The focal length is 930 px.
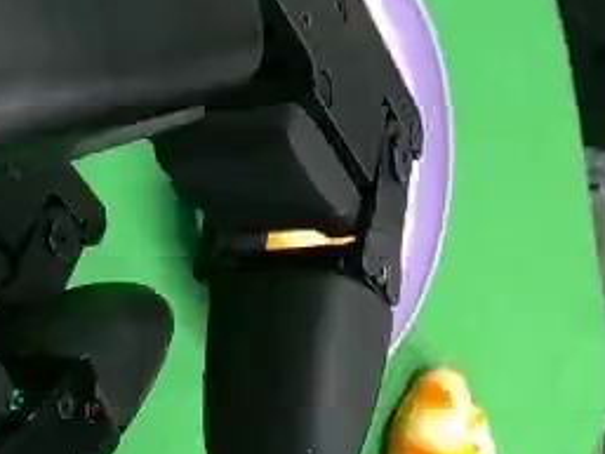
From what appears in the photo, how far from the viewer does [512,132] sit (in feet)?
2.10

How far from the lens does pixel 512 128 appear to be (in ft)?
2.10

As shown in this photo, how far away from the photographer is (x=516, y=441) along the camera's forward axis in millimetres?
682

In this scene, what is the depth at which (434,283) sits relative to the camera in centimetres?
54.9

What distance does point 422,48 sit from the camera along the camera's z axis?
47.1 cm

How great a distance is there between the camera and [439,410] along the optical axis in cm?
49.6

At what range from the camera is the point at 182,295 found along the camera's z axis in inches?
14.12

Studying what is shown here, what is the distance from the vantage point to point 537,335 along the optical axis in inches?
27.75

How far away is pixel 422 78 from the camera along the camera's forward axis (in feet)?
1.58
